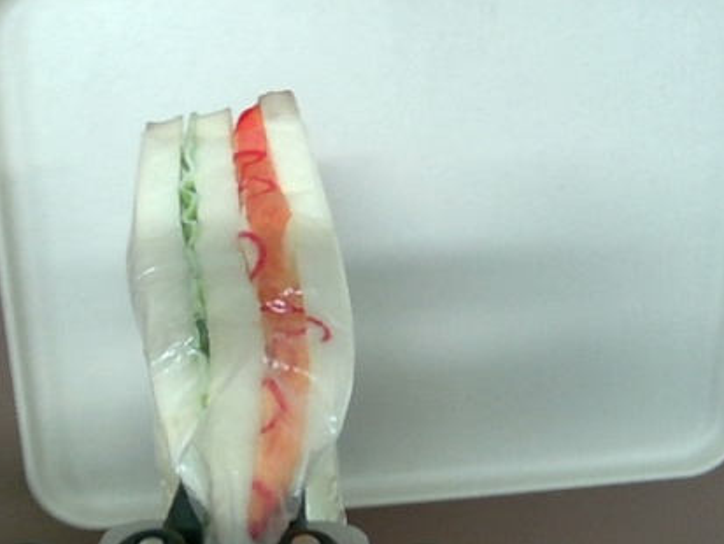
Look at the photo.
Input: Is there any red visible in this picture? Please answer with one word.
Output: Yes
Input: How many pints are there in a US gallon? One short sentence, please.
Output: There are eight pints in a US gallon.
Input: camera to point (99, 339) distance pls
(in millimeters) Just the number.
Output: 317
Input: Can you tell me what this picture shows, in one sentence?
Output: A gripper holds what looks like a plastic-wrapped sandwich with green and orange-red fillings in front of a pale tray with rounded corners.
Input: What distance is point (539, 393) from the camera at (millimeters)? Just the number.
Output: 366
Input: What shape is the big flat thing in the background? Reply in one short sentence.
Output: It is a rectangle with rounded corners.
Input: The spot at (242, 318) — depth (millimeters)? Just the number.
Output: 151
